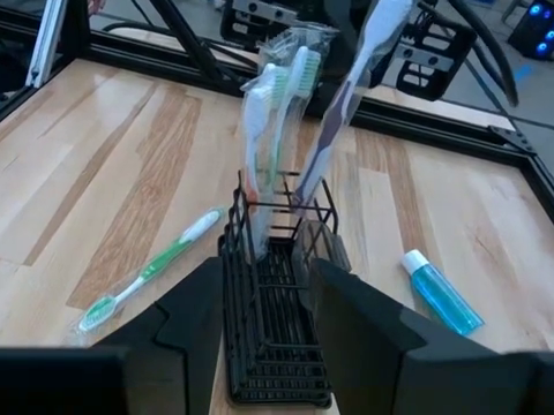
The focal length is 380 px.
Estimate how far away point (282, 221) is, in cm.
40.2
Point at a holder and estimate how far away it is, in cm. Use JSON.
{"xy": [275, 370], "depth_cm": 28.6}
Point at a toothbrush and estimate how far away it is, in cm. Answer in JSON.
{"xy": [104, 307], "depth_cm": 30.7}
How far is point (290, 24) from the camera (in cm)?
27.9
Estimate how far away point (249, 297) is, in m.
0.316
